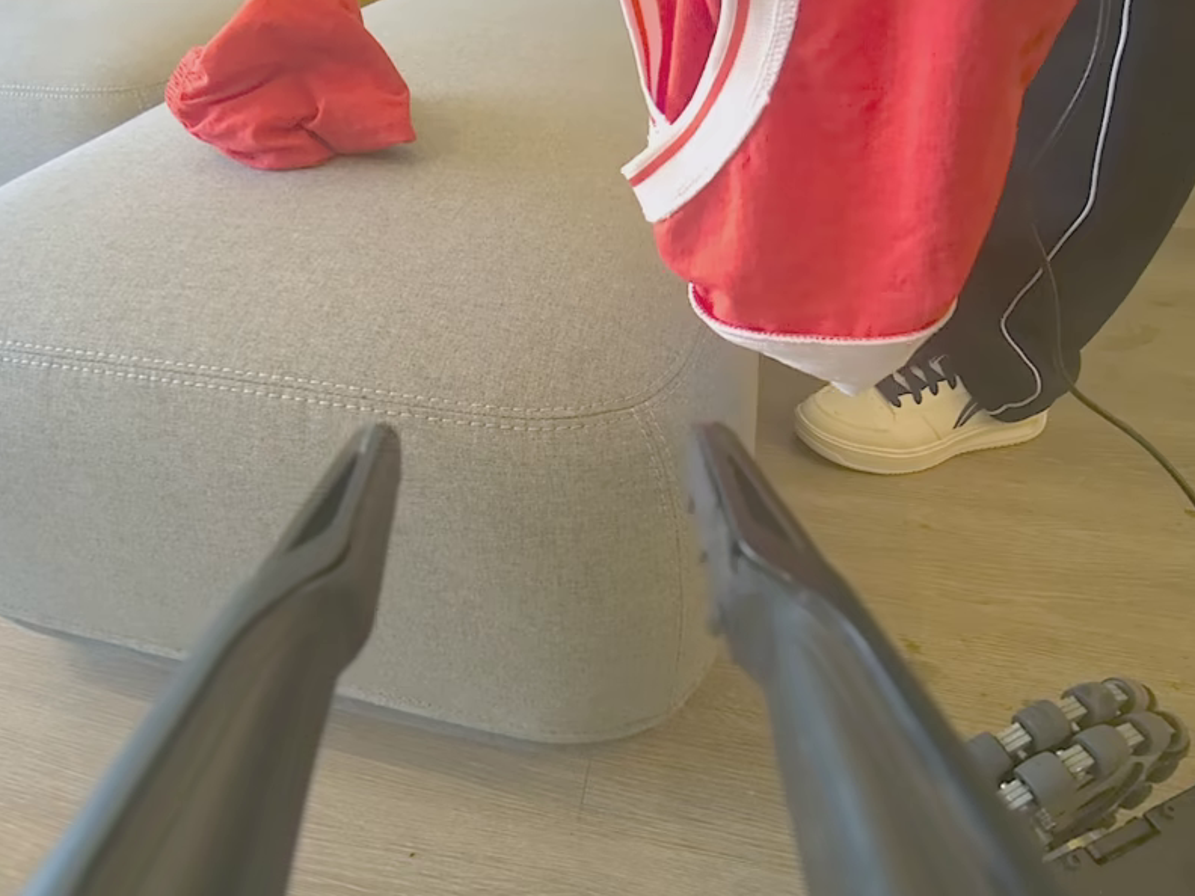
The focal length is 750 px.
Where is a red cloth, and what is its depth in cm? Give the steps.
Position in the image: (290, 89)
Endpoints: (190, 132), (371, 35)
Span in the image = √((371 − 190)² + (132 − 35)²) = 205 px
Physical span ≈ 13.3 cm
Distance from the camera = focal length × physical span ÷ span in the image = 750 × 13.3 ÷ 205 = 48.7 cm
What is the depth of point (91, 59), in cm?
78.8
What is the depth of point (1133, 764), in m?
0.360
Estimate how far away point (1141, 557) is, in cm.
70.3
